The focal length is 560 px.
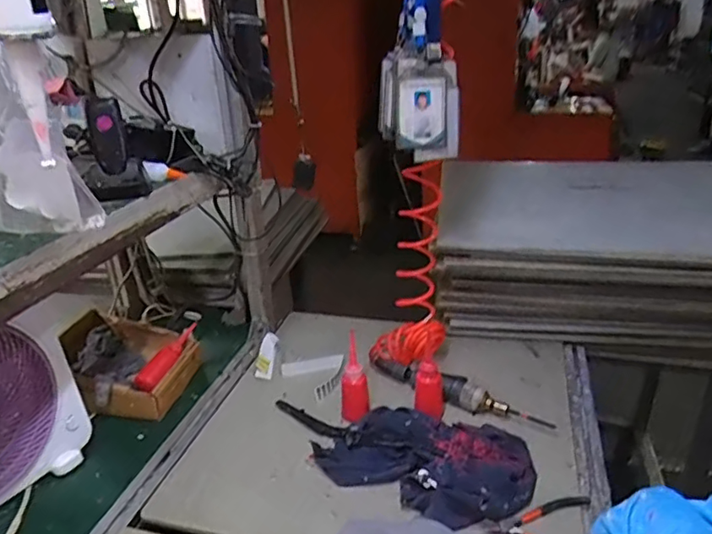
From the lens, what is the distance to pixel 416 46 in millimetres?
808

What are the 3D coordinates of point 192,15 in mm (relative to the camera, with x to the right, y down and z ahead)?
(-264, -405, 909)

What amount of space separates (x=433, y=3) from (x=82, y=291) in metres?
1.191

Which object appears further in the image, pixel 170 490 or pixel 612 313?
pixel 612 313

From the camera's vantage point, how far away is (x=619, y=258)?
101.4cm

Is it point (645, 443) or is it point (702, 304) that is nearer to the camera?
point (702, 304)

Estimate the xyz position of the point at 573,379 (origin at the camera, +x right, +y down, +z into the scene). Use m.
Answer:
(0.407, 0.211, 1.056)

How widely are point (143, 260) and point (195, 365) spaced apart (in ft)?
1.073

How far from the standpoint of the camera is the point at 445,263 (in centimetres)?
107.7

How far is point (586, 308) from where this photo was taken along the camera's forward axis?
1126 mm

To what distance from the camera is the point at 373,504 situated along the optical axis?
0.801 m

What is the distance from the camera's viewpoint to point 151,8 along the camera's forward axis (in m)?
0.939

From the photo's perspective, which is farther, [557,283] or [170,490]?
[557,283]

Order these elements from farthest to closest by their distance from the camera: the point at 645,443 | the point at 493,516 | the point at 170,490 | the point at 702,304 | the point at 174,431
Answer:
the point at 645,443
the point at 702,304
the point at 174,431
the point at 170,490
the point at 493,516

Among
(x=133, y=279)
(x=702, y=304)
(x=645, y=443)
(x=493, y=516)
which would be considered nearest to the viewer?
(x=493, y=516)

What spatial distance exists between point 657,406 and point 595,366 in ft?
1.274

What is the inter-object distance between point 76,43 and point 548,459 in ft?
3.523

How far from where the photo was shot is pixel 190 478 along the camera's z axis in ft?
2.819

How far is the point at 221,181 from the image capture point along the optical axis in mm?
1002

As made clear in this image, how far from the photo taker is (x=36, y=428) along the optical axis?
82.2 centimetres

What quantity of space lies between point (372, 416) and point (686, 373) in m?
0.744

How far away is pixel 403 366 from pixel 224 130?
0.542 m

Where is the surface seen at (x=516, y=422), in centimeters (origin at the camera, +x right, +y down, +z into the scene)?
(26.8, 25.9, 94.2)
